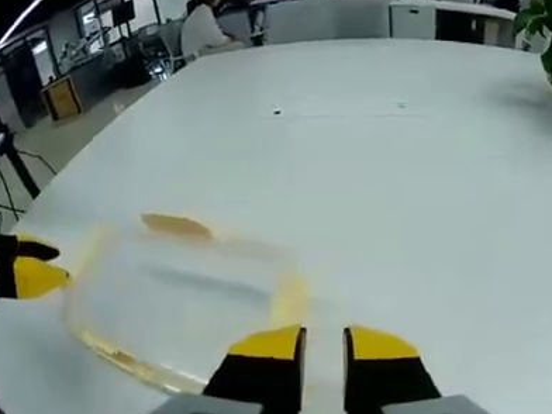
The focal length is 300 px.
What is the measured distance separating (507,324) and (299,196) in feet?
0.787

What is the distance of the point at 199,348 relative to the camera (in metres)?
0.216

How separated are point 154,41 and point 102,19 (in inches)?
54.00

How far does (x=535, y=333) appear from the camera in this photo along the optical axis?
14.7cm

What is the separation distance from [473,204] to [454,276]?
0.308ft

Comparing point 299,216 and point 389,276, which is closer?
point 389,276

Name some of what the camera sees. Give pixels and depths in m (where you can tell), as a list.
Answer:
- clear container [180, 295]
- white tabletop [431, 189]: 0.284 m

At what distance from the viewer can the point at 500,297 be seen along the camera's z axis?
180mm

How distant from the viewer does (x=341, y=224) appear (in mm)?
279

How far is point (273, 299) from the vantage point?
23.7 cm

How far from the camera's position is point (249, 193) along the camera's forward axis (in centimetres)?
34.1

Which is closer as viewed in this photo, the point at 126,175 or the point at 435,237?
the point at 435,237

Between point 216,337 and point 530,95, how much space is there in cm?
65.8

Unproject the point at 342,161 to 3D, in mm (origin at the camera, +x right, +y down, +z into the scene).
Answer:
(80, -55, 348)

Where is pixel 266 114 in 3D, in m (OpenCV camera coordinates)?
(-0.018, -0.154, 0.483)

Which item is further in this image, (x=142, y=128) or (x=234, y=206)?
(x=142, y=128)

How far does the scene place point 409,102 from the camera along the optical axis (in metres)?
0.431

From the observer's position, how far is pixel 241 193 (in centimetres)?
34.3
